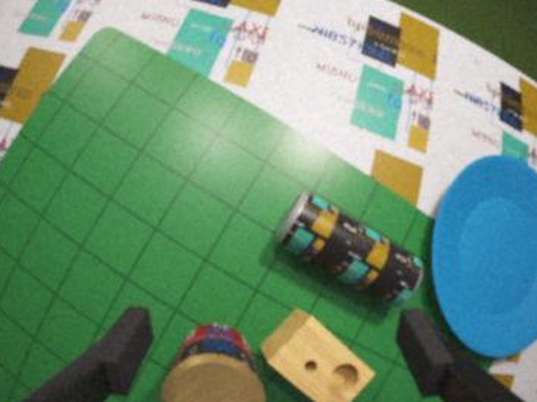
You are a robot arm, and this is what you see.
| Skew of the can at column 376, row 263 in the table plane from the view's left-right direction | 30° |
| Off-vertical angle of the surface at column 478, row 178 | 67° |
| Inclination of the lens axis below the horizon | 78° |
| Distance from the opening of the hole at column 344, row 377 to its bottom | 18mm |
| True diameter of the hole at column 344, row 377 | 25mm |
